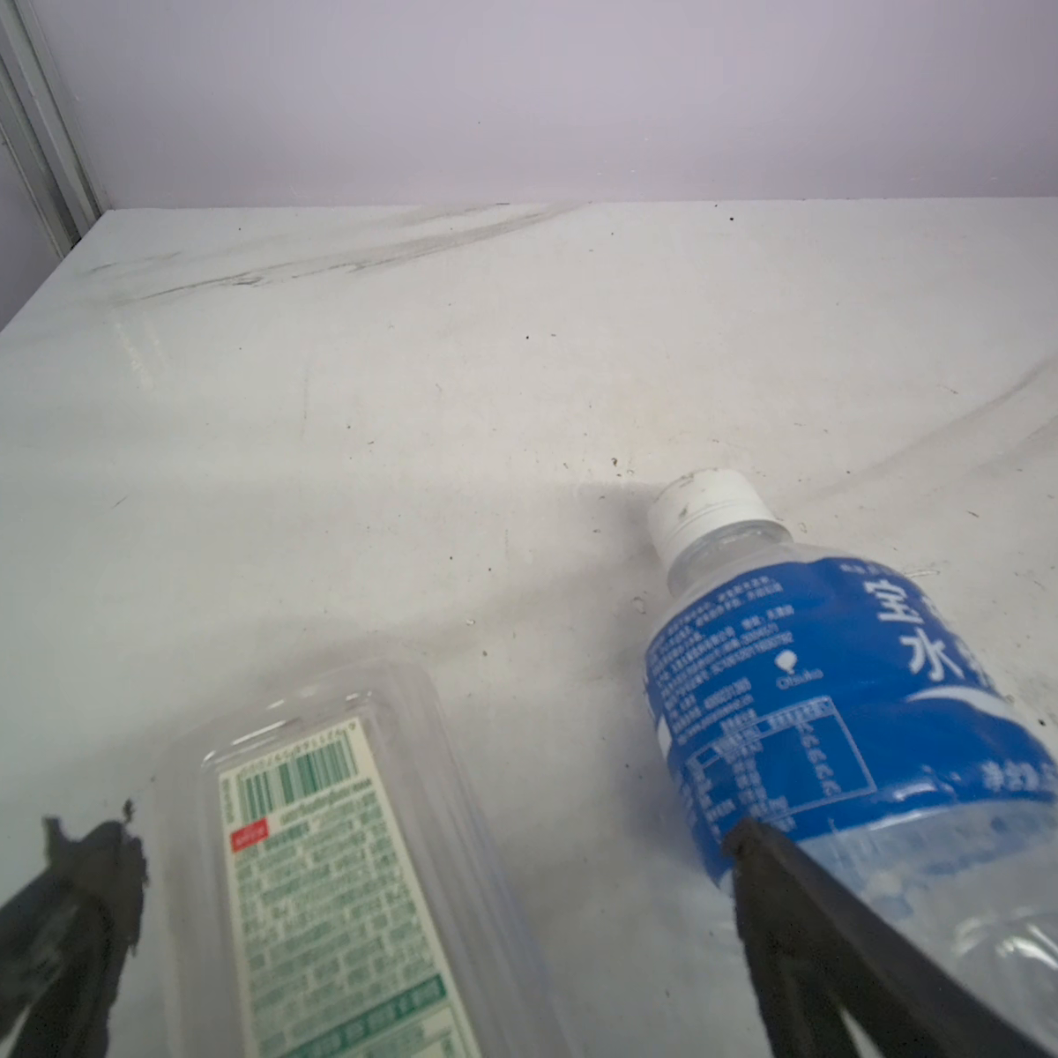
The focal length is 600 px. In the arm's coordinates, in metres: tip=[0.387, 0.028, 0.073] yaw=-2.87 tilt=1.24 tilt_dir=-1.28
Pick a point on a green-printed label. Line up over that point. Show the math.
Green-printed label: at (333, 878)
Spot straight below the gripper: (454, 941)
Gap right in the picture ≈ -0.017 m
Gap up in the picture ≈ -0.004 m
Picture right, in the arm's axes = (cos(yaw), sin(yaw)) = (cos(-2.87), sin(-2.87)) = (-0.963, -0.268)
Picture up, in the arm's axes = (-sin(yaw), cos(yaw)) = (0.268, -0.963)
Move = gap right · picture right + gap up · picture up = -0.017 · (-0.963, -0.268) + (-0.004) · (0.268, -0.963) = (0.015, 0.008) m
Goal = tip + move = (0.387, 0.028) + (0.015, 0.008) = (0.402, 0.036) m
Length of the move = √(0.015² + 0.008²) = 0.017 m
Lined up before the move (within 0.02 m)? 0.017 < 0.02, so yes
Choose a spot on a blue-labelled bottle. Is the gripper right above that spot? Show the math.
Blue-labelled bottle: at (838, 697)
Spot straight below the gripper: (454, 941)
Gap right in the picture ≈ 0.070 m
Gap up in the picture ≈ 0.022 m
Picture right, in the arm's axes = (cos(yaw), sin(yaw)) = (cos(-2.87), sin(-2.87)) = (-0.963, -0.268)
Picture up, in the arm's axes = (-sin(yaw), cos(yaw)) = (0.268, -0.963)
Move = gap right · picture right + gap up · picture up = 0.070 · (-0.963, -0.268) + 0.022 · (0.268, -0.963) = (-0.062, -0.040) m
Goal = tip + move = (0.387, 0.028) + (-0.062, -0.040) = (0.325, -0.012) m
Length of the move = √((-0.062)² + (-0.040)²) = 0.074 m
Lined up (within 0.02 m)? 0.074 ≥ 0.02, so no
